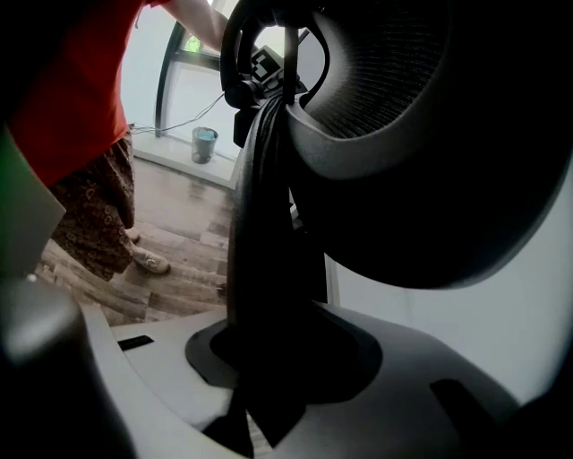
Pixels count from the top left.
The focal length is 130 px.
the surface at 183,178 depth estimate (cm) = 104.2
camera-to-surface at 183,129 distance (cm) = 102.9
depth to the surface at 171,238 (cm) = 78.0
